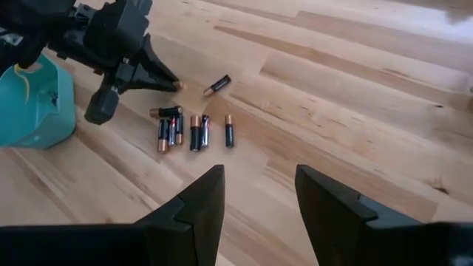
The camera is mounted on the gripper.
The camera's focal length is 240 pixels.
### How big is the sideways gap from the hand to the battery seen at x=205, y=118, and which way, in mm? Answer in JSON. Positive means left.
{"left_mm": 59}

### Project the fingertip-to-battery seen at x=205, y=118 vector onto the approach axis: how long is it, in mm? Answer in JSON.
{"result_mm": 222}

